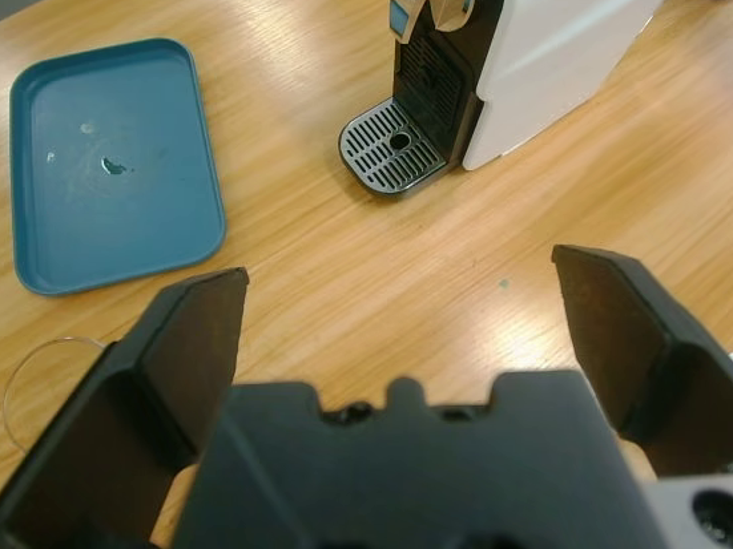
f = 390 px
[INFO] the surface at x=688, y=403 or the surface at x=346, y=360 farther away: the surface at x=346, y=360
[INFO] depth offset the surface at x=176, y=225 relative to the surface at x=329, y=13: -73 mm
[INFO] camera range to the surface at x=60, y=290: 339 mm
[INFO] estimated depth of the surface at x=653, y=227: 364 mm
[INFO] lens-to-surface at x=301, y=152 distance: 388 mm
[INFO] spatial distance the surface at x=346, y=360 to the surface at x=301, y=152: 202 mm
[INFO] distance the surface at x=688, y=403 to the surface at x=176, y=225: 379 mm
